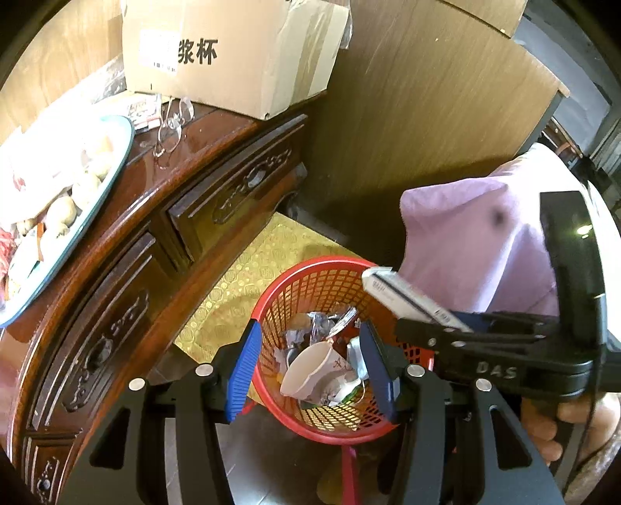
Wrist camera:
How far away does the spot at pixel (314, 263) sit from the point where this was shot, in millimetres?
271 mm.
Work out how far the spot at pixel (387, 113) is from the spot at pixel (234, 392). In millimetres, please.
I'd say 500 mm.
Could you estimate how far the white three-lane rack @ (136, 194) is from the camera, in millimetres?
I can't tell, because I don't see any white three-lane rack.
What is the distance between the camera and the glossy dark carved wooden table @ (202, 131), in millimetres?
About 238 mm.
